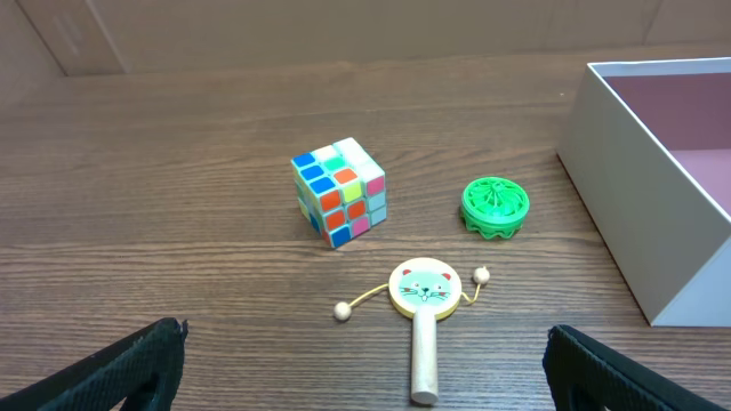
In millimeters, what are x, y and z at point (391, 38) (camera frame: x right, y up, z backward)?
(36, 252, -553)

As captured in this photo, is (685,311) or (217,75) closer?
(685,311)

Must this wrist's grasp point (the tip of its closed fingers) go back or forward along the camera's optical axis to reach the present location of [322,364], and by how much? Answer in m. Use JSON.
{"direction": "forward", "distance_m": 0.138}

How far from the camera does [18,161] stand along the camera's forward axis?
43.1 cm

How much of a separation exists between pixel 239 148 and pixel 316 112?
109 millimetres

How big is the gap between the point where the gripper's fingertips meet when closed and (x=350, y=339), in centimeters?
15.9

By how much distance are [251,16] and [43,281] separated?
425mm

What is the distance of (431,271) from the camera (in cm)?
26.8

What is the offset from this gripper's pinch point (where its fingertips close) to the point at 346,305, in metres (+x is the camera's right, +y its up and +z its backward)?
(-0.013, -0.033, -0.157)

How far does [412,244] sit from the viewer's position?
0.300 meters

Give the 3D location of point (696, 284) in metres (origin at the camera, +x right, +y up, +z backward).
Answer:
(0.181, -0.043, -0.201)

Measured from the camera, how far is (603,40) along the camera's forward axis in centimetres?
54.7

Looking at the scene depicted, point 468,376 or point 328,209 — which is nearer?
point 468,376

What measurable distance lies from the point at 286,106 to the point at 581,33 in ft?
1.455

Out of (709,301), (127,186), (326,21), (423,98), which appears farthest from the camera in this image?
(326,21)

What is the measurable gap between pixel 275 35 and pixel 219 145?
22.8 centimetres

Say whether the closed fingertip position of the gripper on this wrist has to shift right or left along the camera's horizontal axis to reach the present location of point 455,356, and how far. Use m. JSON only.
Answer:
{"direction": "right", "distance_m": 0.056}

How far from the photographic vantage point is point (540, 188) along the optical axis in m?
0.337

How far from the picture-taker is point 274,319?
258 millimetres

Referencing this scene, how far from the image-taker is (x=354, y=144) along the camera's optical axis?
12.02 inches

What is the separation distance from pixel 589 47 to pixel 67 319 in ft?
2.304

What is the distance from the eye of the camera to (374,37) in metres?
0.553

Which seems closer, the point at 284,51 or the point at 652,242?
the point at 652,242

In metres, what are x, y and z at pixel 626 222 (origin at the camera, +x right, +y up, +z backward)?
(0.182, -0.011, -0.257)

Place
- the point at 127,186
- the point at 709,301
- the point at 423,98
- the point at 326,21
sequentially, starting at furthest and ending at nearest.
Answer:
1. the point at 326,21
2. the point at 423,98
3. the point at 127,186
4. the point at 709,301

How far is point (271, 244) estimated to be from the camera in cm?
31.0

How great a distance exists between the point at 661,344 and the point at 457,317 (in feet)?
0.408
